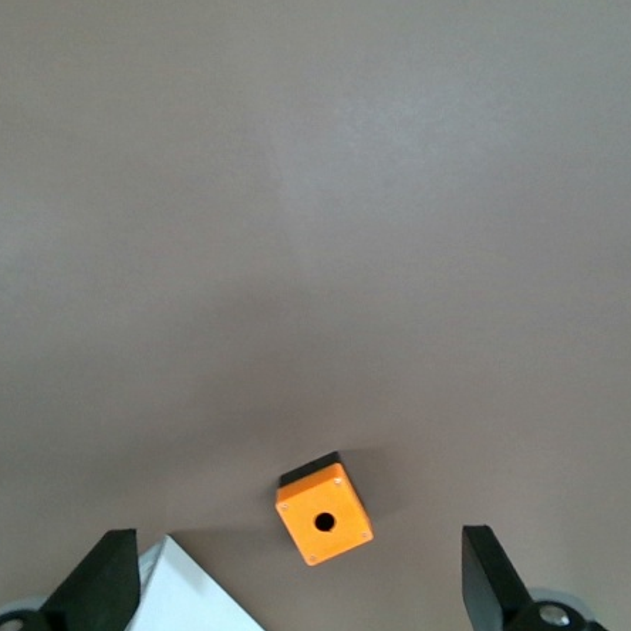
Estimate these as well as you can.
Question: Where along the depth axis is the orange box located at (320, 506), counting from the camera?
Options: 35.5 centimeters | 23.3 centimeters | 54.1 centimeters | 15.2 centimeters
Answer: 54.1 centimeters

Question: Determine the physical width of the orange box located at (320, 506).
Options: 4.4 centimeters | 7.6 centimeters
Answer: 7.6 centimeters

